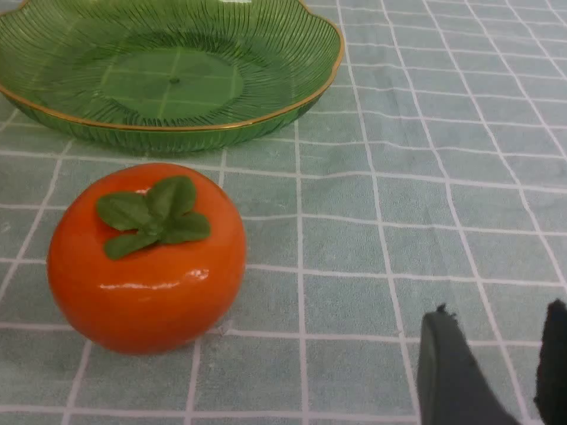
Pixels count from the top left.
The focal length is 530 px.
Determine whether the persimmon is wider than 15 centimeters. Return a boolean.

false

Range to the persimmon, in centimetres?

20.4 centimeters

